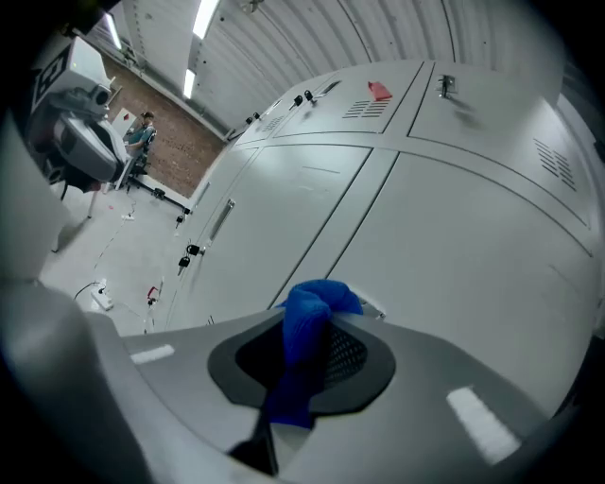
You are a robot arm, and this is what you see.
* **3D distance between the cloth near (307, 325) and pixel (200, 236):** 0.331 m
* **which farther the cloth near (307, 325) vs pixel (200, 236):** pixel (200, 236)
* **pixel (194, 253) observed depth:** 0.266 m
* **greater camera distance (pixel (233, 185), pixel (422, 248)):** pixel (233, 185)
